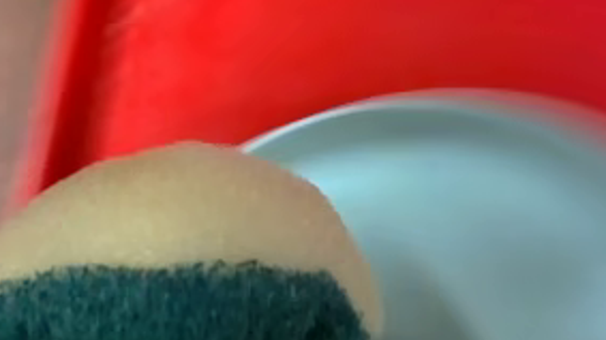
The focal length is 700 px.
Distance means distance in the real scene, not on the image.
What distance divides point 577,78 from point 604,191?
0.098 feet

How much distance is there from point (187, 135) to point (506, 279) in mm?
88

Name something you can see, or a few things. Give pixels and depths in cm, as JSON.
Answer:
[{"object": "sponge", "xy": [159, 317], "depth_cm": 6.7}]

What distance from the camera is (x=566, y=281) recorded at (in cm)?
19.0

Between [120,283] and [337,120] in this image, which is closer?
[120,283]

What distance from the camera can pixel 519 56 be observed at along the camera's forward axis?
0.194m

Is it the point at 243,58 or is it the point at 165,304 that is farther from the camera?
the point at 243,58

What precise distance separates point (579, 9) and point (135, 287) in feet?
0.544

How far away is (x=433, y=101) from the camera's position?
18.6 centimetres

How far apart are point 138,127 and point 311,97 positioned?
0.150 ft

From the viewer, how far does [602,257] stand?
0.630ft

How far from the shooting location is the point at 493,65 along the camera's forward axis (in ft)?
0.630

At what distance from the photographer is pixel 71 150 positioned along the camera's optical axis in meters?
0.168

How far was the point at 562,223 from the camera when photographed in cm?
19.1

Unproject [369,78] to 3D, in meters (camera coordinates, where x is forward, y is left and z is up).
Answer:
(0.186, -0.016, 0.024)

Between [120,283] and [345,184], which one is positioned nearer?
[120,283]

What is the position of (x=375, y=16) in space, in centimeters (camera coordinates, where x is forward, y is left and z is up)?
(18.8, -1.8, 4.1)

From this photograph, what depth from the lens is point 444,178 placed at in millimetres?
186
